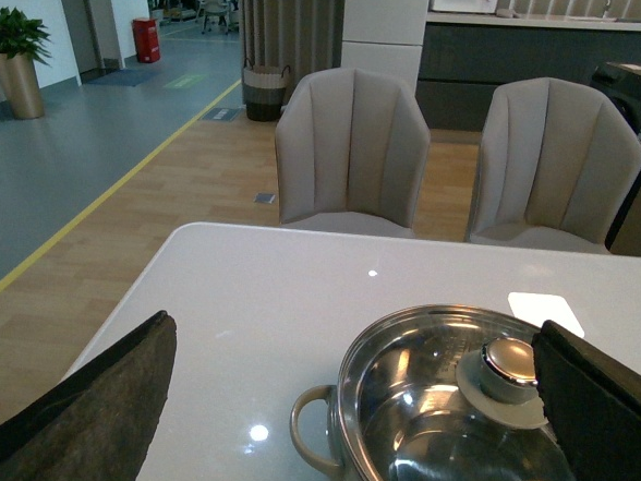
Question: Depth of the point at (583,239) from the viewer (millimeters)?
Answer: 1416 millimeters

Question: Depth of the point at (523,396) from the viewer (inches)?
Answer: 11.9 inches

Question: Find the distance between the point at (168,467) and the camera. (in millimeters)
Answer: 427 millimeters

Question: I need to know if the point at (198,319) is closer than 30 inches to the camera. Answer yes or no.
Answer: yes

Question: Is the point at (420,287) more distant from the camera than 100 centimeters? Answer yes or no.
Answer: no

